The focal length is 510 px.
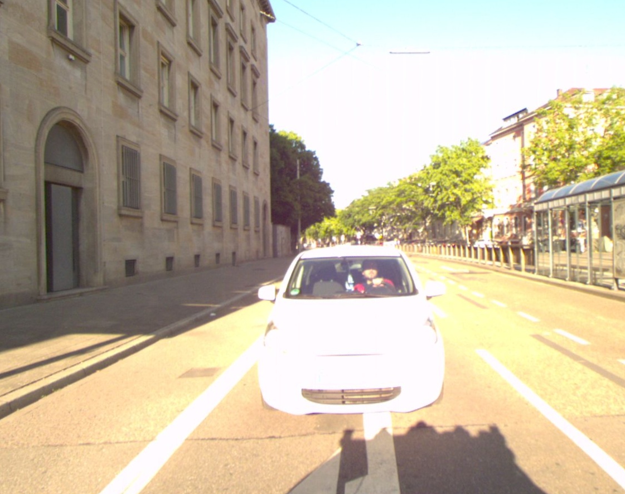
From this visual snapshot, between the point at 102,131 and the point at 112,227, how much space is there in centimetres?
280

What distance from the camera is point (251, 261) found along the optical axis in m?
34.1

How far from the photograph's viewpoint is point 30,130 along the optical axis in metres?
12.1

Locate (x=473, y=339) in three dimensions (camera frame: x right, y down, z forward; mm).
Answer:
(2641, 1492, 8015)

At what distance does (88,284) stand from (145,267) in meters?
3.21

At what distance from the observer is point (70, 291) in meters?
14.0

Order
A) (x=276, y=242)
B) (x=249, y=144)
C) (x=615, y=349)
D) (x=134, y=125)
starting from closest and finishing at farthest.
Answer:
(x=615, y=349) < (x=134, y=125) < (x=249, y=144) < (x=276, y=242)

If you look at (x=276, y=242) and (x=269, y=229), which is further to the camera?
(x=276, y=242)

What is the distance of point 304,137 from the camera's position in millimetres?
62687

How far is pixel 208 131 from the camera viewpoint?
25.4 m

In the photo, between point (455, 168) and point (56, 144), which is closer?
point (56, 144)

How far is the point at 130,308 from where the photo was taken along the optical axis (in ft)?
41.0

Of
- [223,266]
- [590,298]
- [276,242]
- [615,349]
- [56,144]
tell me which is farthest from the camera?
[276,242]

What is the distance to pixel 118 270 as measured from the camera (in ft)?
52.8

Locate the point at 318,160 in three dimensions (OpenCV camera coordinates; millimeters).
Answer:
(1019, -10724, 63238)

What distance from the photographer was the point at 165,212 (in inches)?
774

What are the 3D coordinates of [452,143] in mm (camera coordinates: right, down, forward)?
(18798, -13798, 65968)

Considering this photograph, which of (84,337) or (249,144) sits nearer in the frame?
(84,337)

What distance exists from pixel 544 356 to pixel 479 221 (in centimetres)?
7042

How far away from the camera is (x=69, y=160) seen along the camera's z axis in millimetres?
14094

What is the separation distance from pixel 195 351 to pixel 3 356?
262 centimetres

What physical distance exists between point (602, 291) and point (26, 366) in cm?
1231

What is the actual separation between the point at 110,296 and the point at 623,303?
12937mm
